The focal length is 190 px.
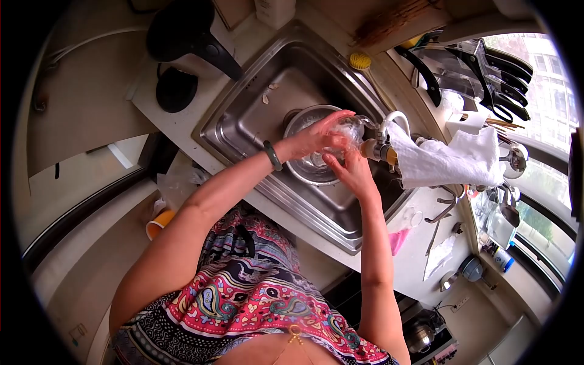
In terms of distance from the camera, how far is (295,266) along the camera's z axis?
2.024ft

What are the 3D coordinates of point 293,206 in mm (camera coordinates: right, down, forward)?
(-13, 90, 545)

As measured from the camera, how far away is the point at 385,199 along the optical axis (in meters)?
0.60

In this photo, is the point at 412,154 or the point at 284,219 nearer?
the point at 412,154

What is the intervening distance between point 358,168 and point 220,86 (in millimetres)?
401

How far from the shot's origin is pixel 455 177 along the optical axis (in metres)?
0.15

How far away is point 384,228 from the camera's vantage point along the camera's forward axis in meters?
0.35

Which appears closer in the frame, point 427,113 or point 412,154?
point 412,154

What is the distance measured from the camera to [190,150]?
1.532ft

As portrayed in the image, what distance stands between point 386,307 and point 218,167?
0.53m

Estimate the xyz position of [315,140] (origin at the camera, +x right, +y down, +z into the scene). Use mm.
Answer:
(32, -66, 341)

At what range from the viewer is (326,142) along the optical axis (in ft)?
1.10

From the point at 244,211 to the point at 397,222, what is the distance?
23.12 inches

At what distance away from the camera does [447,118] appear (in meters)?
0.42

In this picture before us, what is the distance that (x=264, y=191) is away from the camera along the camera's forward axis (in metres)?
0.52

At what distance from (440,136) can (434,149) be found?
0.38 metres

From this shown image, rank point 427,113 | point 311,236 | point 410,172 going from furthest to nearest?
point 311,236 → point 427,113 → point 410,172

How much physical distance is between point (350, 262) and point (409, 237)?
0.28 m

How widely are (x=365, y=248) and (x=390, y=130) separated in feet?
0.89

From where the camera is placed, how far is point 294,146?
35.0cm

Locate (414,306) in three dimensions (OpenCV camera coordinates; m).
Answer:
(0.795, 0.896, 0.855)

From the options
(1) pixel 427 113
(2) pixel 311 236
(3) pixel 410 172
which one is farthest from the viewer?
(2) pixel 311 236
